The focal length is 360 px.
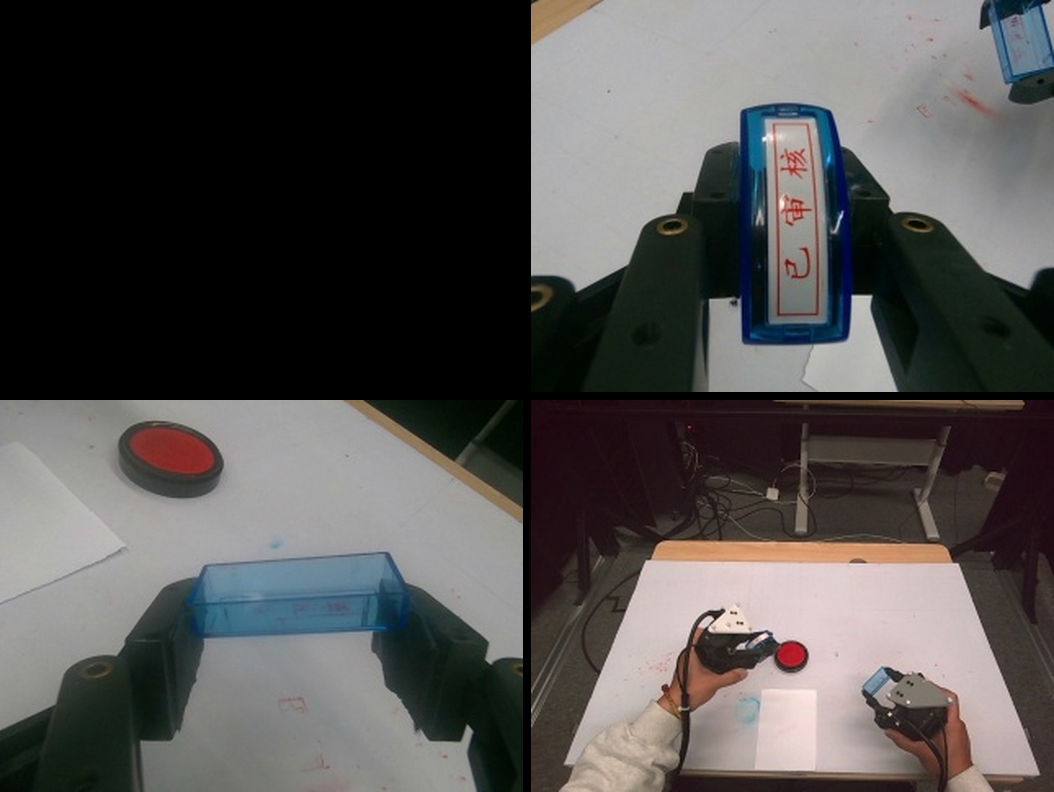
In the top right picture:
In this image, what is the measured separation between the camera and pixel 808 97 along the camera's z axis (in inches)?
11.66

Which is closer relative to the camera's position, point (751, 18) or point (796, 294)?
point (796, 294)

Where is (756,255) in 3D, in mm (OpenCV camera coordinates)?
(-8, 14, 81)

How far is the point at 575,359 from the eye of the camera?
0.057 m

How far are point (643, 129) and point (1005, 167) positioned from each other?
26.9 centimetres

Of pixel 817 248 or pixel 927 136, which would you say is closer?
pixel 817 248

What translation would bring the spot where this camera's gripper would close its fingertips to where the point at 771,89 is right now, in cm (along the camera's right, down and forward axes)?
(-1.2, -8.6, 19.1)

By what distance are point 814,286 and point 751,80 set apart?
0.255 m

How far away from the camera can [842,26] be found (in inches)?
14.02

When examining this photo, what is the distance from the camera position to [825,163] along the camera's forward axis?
0.287ft

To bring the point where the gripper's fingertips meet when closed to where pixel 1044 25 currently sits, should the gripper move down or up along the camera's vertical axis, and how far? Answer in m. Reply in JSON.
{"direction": "up", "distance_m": 0.089}

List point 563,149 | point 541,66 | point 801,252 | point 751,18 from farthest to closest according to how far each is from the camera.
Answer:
point 751,18 → point 541,66 → point 563,149 → point 801,252

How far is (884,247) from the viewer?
0.083m

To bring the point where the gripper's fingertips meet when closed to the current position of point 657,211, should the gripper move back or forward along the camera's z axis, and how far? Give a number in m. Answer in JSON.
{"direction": "forward", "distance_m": 0.118}

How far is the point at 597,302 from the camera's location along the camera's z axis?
0.066 meters

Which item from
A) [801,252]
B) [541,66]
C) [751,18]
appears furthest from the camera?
[751,18]

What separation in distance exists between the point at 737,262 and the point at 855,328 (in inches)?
5.25

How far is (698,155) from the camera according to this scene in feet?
0.832

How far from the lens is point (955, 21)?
1.218ft

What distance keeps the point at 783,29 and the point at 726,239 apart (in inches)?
12.43

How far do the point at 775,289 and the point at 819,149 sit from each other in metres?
0.036

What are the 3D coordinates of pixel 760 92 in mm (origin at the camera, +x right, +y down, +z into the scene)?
(-27, -87, 295)

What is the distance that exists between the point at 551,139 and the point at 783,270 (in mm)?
255

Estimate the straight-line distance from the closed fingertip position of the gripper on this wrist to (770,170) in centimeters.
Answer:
2.2

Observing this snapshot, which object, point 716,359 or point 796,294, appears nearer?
point 796,294

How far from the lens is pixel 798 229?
82mm

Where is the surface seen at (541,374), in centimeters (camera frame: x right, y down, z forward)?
(-3.5, 2.5, 4.6)
